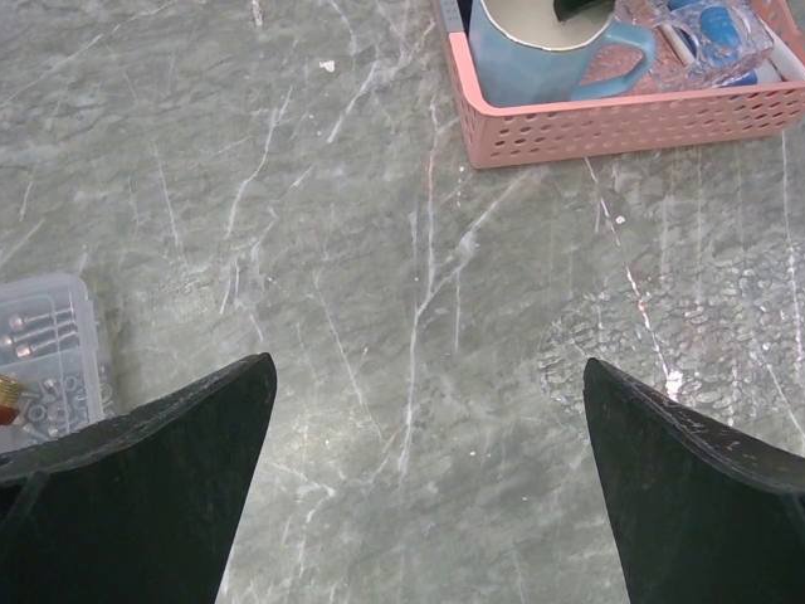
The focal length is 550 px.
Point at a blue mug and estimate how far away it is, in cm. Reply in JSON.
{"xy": [533, 50], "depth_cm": 31.3}
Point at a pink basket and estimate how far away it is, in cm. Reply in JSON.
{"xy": [559, 131], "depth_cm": 37.3}
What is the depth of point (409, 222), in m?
0.40
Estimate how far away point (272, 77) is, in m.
0.42
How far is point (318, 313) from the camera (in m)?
0.37
